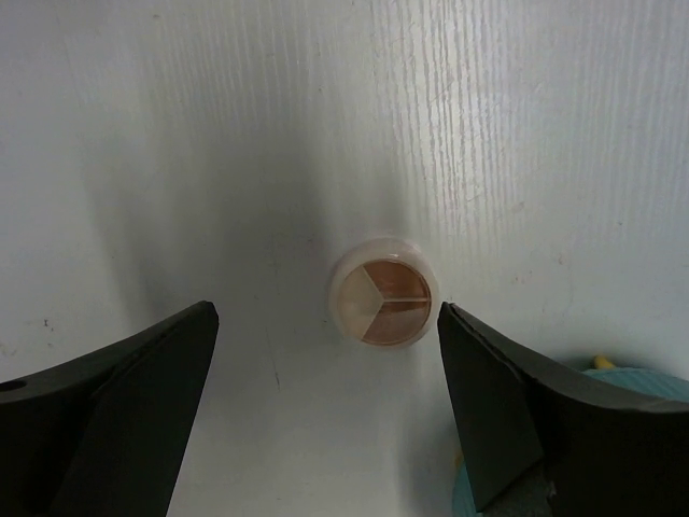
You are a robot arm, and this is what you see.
[INFO] the round beige compact @ (380, 299) z-depth (centimeters): 19
[INFO] depth to the spot at pixel (354, 158) (centimeters): 18
[INFO] the spot at pixel (273, 458) camera distance (centimeters): 23
[INFO] camera-nearest of the spot at pixel (413, 446) and the spot at pixel (258, 227): spot at pixel (258, 227)
[INFO] camera depth of the spot at pixel (662, 56) (centimeters): 17
[INFO] the spot at pixel (258, 227)–the round beige compact @ (380, 299) distance (centimeters): 6
[INFO] distance camera to the spot at pixel (468, 441) (centimeters): 12
